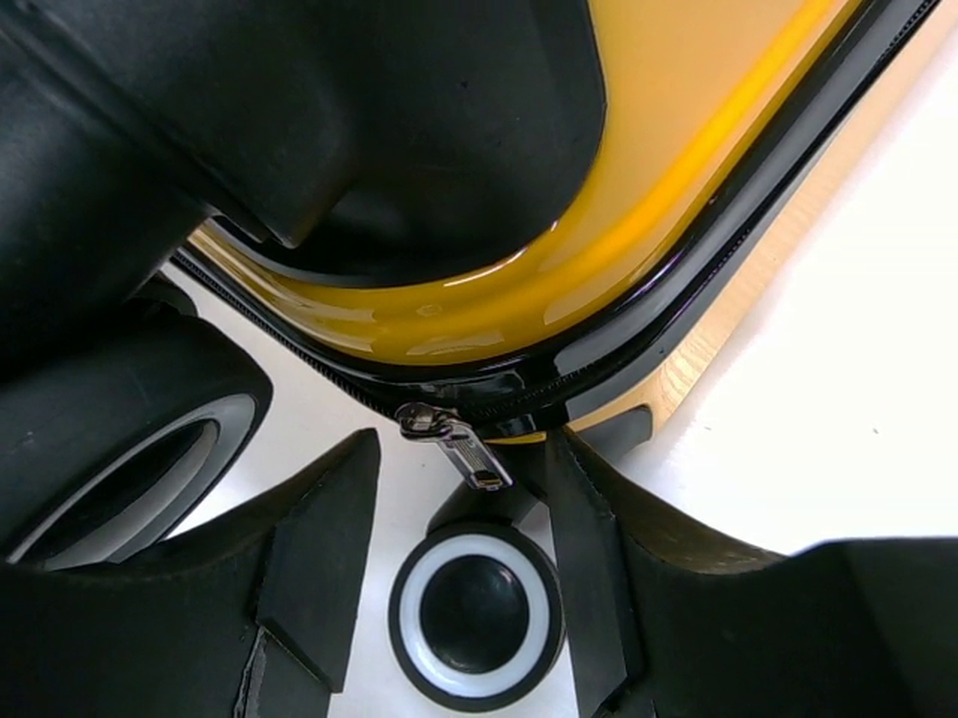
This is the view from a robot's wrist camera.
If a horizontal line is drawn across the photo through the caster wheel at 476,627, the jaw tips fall above it.
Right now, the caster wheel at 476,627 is 6.7 cm from the gripper tips.
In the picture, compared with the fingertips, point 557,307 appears higher.
